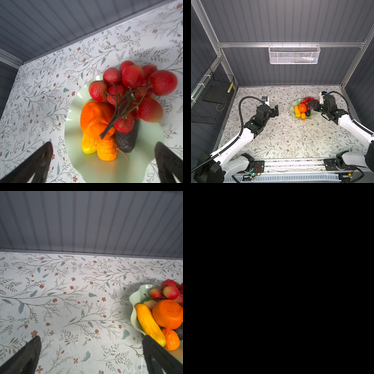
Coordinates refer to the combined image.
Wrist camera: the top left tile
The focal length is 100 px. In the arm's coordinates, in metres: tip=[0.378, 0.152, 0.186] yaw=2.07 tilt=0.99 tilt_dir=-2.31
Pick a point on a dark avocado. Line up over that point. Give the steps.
Dark avocado: at (127, 139)
Spot straight below the gripper: (133, 143)
Error right in the picture ≈ -0.010 m
Error up in the picture ≈ 0.008 m
Picture right, in the arm's axes = (cos(yaw), sin(yaw)) = (cos(2.07), sin(2.07)) = (-0.479, 0.878)
Picture up, in the arm's axes = (-sin(yaw), cos(yaw)) = (-0.878, -0.479)
Move = error right × picture right + error up × picture up = -0.010 × (-0.479, 0.878) + 0.008 × (-0.878, -0.479) = (-0.002, -0.013) m
New position = tip + move = (0.378, 0.152) + (-0.002, -0.013) = (0.376, 0.139) m
Distance to move = √((-0.002)² + (-0.013)²) = 0.013 m
Lined up before moving (within 0.02 m)? 0.013 < 0.02, so yes
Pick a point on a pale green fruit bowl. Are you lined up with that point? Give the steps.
Pale green fruit bowl: at (105, 169)
Spot straight below the gripper: (133, 143)
Error right in the picture ≈ -0.062 m
Error up in the picture ≈ -0.044 m
Picture right, in the arm's axes = (cos(yaw), sin(yaw)) = (cos(2.07), sin(2.07)) = (-0.479, 0.878)
Picture up, in the arm's axes = (-sin(yaw), cos(yaw)) = (-0.878, -0.479)
Move = error right × picture right + error up × picture up = -0.062 × (-0.479, 0.878) + (-0.044) × (-0.878, -0.479) = (0.068, -0.033) m
New position = tip + move = (0.378, 0.152) + (0.068, -0.033) = (0.446, 0.119) m
Distance to move = √(0.068² + (-0.033)²) = 0.076 m
Lined up (within 0.02 m)? 0.076 ≥ 0.02, so no
